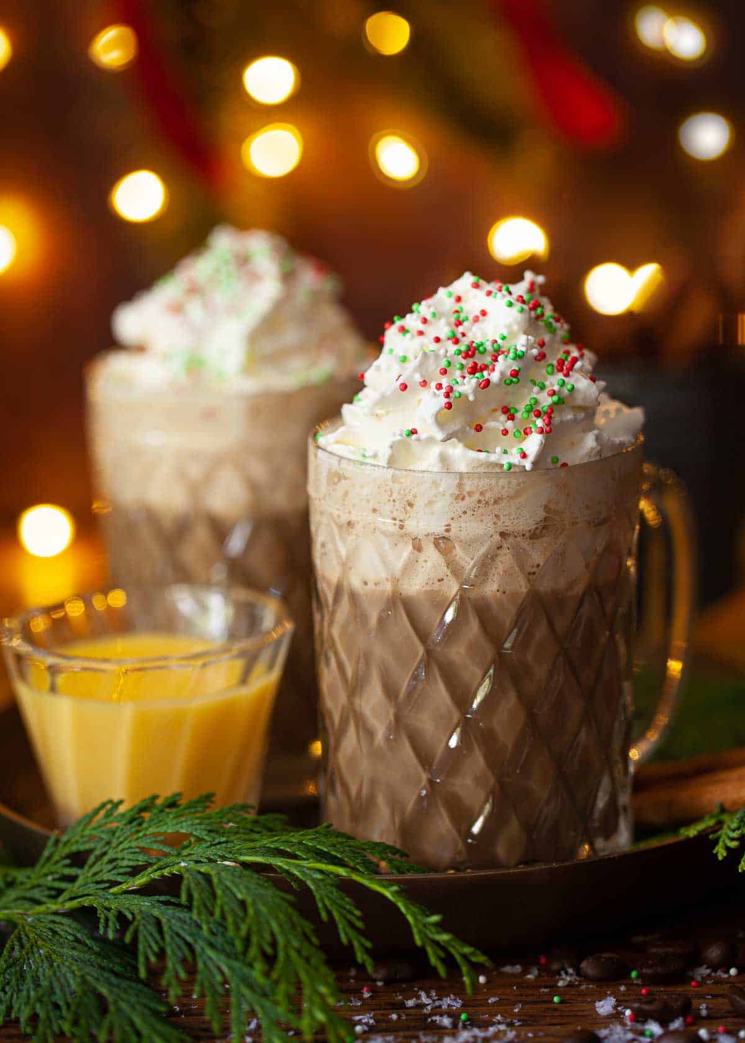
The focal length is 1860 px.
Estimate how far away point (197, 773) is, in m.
0.465
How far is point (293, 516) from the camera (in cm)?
53.6
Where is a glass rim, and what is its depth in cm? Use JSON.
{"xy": [467, 474], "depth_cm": 40.6}
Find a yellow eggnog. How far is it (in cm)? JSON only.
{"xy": [146, 720], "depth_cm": 45.7}
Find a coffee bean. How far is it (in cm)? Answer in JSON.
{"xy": [662, 1007], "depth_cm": 39.2}
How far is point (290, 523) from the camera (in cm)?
53.7
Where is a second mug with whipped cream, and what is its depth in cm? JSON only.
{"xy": [476, 590], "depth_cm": 41.3}
